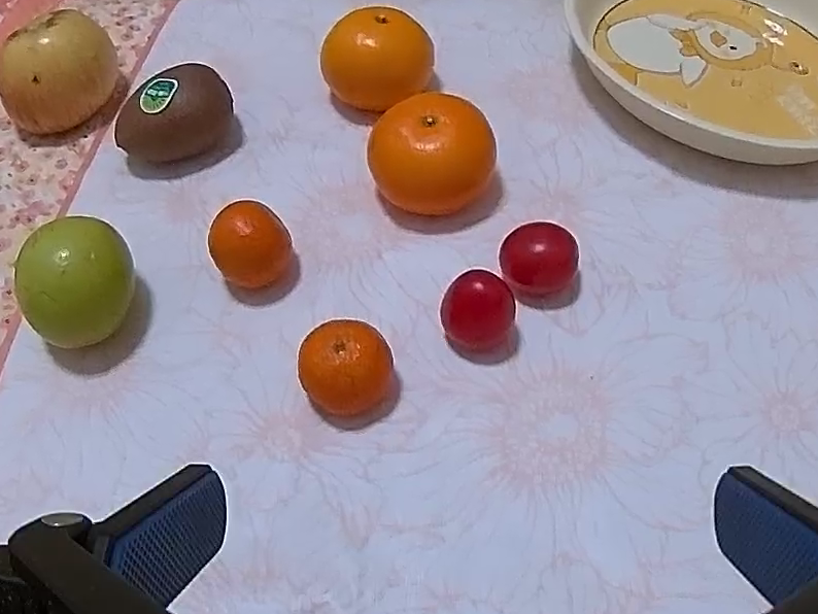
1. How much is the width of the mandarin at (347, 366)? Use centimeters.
approximately 3.7 centimeters
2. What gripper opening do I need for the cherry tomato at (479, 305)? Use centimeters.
approximately 2.9 centimeters
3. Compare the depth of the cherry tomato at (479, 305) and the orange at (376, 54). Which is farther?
the orange
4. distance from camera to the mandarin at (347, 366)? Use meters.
approximately 0.284 meters
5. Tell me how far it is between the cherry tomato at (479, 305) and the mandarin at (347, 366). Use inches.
approximately 2.2 inches
